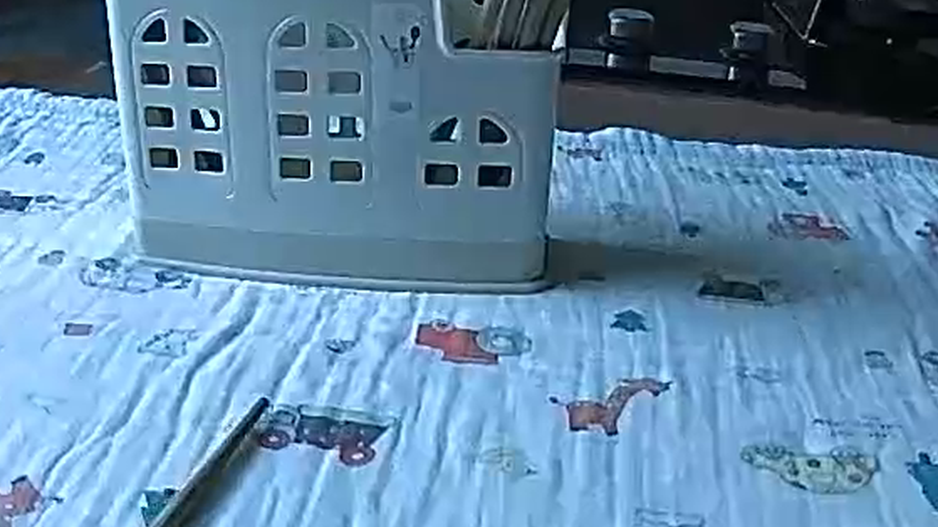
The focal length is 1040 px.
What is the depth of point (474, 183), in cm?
42.8
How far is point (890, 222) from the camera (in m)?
0.53
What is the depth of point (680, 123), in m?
0.68
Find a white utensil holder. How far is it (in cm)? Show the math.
Pixel: (311, 123)
Edge pixels: (120, 102), (556, 115)
Size in the image = sqrt((556 - 120)^2 + (115 - 102)^2) = 436 px
Physical size: about 18.7 cm
Depth = focal length * physical size / size in the image = 1040 * 18.7 / 436 = 44.6 cm
